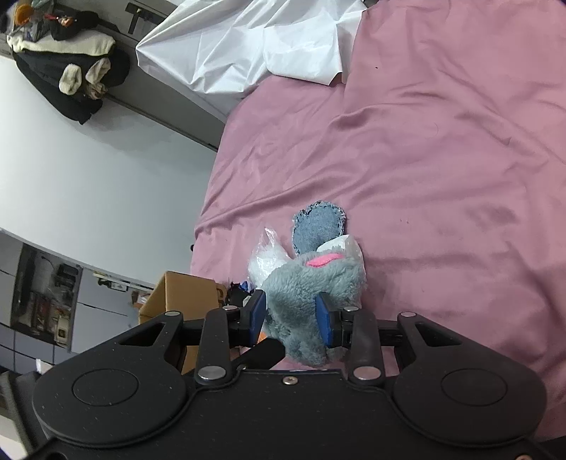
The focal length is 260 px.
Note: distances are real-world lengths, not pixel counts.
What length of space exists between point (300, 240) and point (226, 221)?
185 millimetres

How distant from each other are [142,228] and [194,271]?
94.8 cm

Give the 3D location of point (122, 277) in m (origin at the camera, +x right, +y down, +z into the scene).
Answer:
(-0.852, 0.226, 1.135)

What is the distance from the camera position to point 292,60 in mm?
393

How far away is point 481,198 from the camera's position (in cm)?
13.7

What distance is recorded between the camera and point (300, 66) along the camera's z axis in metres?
0.367

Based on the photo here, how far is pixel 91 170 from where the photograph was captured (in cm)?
102.5

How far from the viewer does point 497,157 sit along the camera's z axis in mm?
132

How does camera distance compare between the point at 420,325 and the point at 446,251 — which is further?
the point at 446,251

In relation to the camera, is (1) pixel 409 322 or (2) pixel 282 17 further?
(2) pixel 282 17

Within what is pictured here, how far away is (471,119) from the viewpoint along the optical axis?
15.3 cm

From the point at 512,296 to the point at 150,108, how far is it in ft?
5.259

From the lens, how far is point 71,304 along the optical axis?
5.373ft

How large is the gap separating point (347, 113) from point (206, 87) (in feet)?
1.442

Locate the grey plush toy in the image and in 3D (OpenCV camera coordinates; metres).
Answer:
(311, 294), at (0.011, 0.031, 0.132)

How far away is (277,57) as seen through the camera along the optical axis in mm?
434

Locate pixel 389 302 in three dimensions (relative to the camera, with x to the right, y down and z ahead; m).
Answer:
(0.069, 0.049, 0.172)

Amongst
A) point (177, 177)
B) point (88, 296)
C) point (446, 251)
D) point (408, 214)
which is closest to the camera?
point (446, 251)
